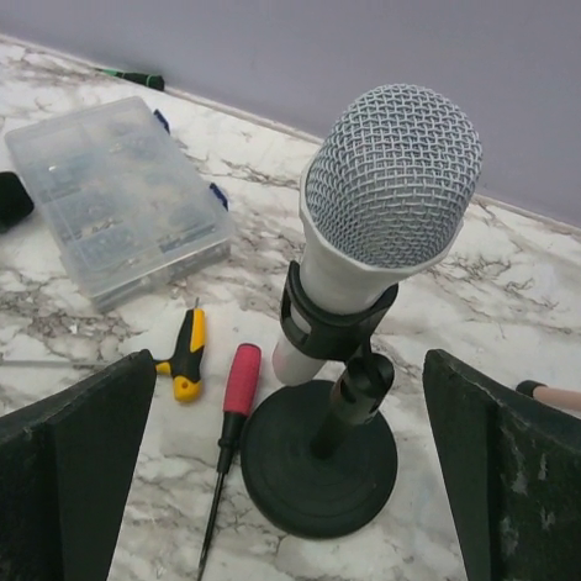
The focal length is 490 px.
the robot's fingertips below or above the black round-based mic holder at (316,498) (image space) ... Above.
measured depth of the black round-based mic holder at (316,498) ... 32.1 centimetres.
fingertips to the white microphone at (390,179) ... 6.4 centimetres.
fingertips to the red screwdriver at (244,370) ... 21.9 centimetres.
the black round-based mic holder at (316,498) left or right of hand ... Right.
